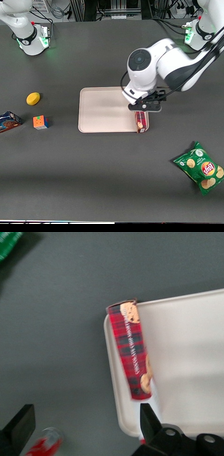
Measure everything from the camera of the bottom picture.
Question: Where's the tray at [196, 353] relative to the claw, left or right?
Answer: right

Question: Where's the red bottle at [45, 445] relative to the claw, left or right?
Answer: left

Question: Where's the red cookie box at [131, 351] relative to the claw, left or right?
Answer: right

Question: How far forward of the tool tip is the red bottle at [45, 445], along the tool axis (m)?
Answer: ~0.198m

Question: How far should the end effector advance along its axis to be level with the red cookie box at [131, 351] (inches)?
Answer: ~3.4in

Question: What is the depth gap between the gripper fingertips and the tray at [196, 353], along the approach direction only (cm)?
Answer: ~15.3cm

